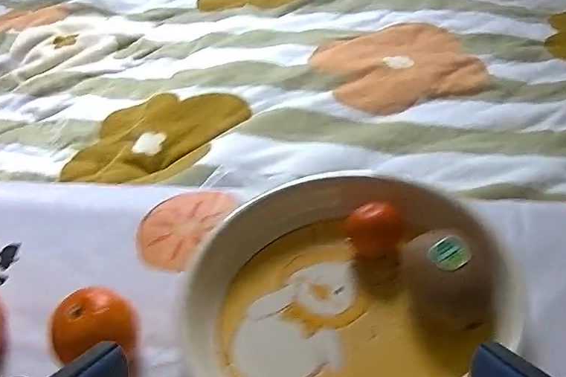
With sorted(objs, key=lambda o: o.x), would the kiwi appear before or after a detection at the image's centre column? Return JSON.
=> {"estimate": "after"}
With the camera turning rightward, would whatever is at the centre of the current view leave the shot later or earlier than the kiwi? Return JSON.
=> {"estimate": "earlier"}
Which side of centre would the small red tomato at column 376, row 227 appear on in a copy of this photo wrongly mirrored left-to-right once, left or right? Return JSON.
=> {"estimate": "left"}
